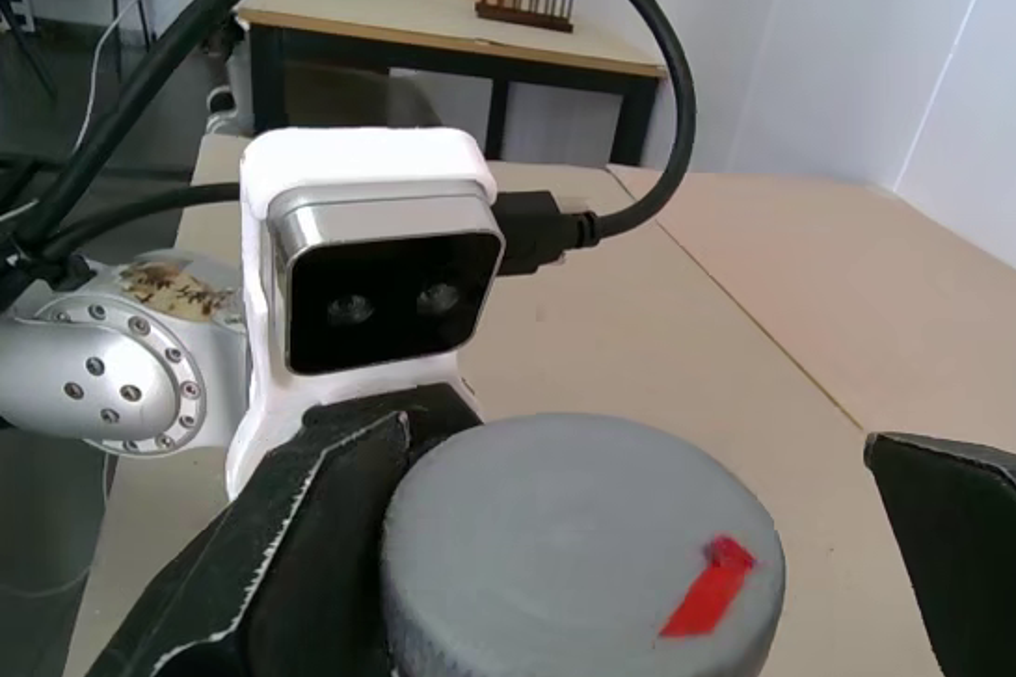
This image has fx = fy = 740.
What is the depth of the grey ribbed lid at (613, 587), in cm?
8.3
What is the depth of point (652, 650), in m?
0.071
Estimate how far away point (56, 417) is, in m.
0.223
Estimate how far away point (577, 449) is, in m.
0.093
